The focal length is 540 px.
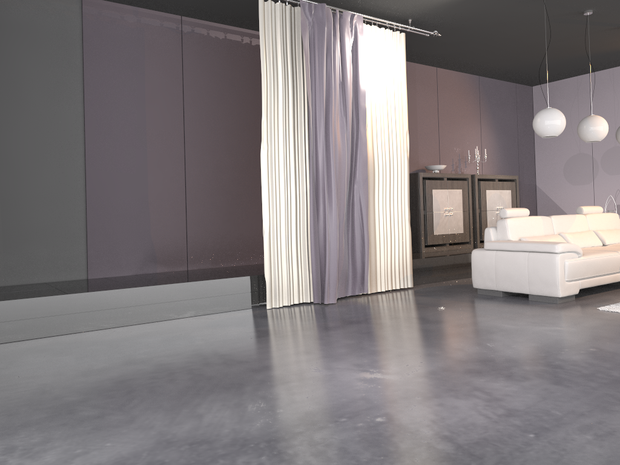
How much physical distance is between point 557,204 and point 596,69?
2241mm

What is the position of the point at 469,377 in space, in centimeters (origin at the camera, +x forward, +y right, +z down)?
(270, 80, 86)

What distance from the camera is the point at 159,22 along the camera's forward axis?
5561 mm

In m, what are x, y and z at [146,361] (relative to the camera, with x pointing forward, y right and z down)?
(3.18, -0.97, 0.92)

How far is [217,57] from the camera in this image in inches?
233

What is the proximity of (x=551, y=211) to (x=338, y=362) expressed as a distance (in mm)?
7365

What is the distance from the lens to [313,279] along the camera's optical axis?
5047 millimetres

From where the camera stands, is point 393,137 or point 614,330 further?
point 393,137

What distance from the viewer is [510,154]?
9.01 metres

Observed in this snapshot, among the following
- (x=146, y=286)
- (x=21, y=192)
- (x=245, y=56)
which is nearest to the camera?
(x=146, y=286)

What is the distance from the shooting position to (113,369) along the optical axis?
3.04 m

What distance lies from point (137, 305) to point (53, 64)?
7.95 feet

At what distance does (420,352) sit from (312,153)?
2329mm

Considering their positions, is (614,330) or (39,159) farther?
(39,159)

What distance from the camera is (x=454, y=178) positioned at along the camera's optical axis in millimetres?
7761

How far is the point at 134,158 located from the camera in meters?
5.37

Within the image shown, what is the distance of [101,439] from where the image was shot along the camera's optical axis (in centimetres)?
207

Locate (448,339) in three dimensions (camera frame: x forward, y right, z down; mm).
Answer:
(3505, 908, 876)

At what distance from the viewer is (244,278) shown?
4911mm

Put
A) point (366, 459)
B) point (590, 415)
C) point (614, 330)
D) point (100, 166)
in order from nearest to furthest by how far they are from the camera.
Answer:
1. point (366, 459)
2. point (590, 415)
3. point (614, 330)
4. point (100, 166)

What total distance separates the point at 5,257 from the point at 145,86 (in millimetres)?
2075

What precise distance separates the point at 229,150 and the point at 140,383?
3.57 metres

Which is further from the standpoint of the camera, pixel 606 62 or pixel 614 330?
pixel 606 62
